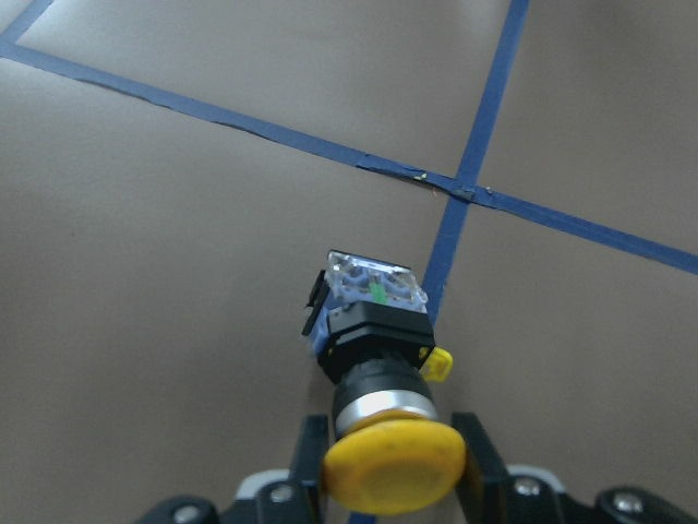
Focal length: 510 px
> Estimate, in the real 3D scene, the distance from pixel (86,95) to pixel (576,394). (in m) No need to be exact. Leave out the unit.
0.26
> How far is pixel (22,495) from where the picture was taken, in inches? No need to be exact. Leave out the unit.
7
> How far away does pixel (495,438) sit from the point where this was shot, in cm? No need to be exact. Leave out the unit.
19
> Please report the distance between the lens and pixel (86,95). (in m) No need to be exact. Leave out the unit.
0.24
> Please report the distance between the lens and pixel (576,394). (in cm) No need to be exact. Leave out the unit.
19
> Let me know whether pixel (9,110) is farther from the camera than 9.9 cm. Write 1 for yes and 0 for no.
1
